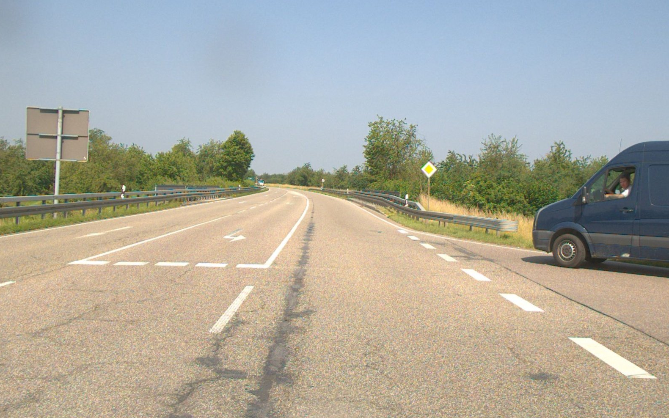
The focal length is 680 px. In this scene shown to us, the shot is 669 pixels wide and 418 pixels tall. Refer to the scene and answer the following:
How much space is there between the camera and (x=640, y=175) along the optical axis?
14327mm

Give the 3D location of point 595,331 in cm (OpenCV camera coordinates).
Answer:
(275, 123, 717)

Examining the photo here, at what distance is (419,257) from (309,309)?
19.9 ft

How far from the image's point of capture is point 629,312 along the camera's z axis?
8322 millimetres

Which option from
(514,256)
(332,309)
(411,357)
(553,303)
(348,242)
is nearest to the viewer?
(411,357)

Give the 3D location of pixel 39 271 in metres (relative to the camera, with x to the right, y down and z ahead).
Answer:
(-4.55, 0.91, 10.69)

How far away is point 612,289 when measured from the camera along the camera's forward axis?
10122 millimetres

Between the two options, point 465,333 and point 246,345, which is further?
point 465,333

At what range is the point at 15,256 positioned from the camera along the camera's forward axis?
41.4 ft

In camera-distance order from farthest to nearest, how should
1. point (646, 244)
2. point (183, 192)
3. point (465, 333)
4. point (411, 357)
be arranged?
1. point (183, 192)
2. point (646, 244)
3. point (465, 333)
4. point (411, 357)

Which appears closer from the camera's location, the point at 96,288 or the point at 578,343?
the point at 578,343

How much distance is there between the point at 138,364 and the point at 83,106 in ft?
80.4

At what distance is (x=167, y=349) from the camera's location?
612 centimetres

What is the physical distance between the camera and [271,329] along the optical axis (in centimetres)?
705

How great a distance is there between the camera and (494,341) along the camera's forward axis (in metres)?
6.63

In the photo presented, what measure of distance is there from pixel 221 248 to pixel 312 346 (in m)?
8.49

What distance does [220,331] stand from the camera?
22.5 feet

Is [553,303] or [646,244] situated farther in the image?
[646,244]

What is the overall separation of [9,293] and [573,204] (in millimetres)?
10652

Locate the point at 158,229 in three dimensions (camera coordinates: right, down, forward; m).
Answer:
(-4.96, 0.57, 19.47)

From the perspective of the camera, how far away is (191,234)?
59.0 ft

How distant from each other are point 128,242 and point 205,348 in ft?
33.6

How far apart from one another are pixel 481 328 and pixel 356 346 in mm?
1611
